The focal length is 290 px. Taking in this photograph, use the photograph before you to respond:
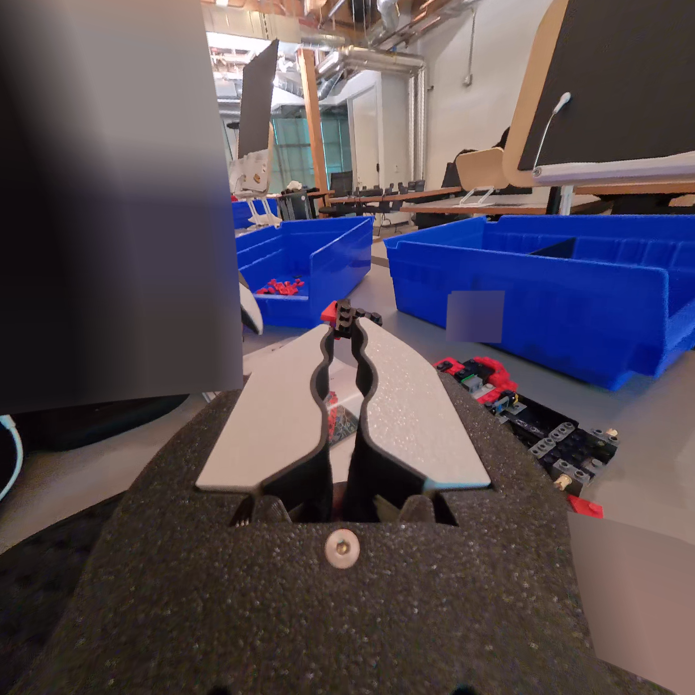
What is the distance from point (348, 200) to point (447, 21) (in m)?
4.117

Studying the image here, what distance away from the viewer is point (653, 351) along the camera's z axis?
200 millimetres

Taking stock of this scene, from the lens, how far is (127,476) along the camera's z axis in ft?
0.697

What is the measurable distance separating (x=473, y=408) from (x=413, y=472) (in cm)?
2.9

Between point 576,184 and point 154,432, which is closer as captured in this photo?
point 154,432

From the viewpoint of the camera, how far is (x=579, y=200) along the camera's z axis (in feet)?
4.780

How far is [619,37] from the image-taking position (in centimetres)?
33.7

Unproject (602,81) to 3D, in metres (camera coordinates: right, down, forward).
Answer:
(0.309, -0.322, 0.353)

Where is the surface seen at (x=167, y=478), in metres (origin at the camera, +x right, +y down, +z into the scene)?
(-0.040, 0.029, 0.065)

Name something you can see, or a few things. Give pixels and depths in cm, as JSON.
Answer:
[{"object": "grey table", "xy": [639, 425], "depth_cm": 21.1}]

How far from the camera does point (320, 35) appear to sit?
13.402 feet

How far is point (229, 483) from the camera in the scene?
0.064 metres

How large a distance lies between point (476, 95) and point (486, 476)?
6103 mm

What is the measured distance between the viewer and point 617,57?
13.40 inches

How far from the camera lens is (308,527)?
0.054 m

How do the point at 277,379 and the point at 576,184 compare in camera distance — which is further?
the point at 576,184

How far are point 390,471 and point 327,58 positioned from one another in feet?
20.300

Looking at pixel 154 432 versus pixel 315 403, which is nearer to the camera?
pixel 315 403
